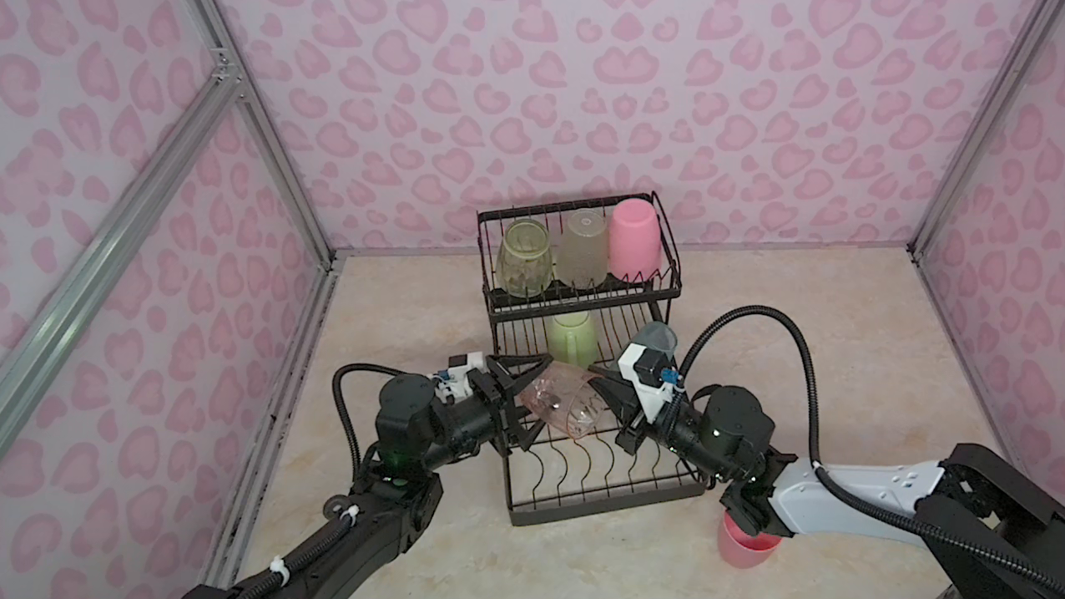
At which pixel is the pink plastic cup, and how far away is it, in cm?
(634, 243), 87.8 cm
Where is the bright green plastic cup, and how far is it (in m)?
(526, 266), 0.847 m
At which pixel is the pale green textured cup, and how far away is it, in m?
(581, 248), 0.872 m
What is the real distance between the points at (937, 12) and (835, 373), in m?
0.568
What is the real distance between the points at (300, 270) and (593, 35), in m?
0.701
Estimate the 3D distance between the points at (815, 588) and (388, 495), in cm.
57.4
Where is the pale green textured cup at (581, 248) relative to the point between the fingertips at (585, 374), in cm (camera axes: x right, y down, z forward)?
-0.7, -16.5, 9.8
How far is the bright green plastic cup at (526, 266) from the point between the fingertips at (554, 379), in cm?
16.1
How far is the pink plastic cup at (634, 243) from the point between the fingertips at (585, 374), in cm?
21.3
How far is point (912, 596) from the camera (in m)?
0.828
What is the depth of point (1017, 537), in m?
0.481
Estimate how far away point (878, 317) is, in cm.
112.8
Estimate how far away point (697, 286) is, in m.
1.188
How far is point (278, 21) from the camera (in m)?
0.922
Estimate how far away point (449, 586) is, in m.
0.837
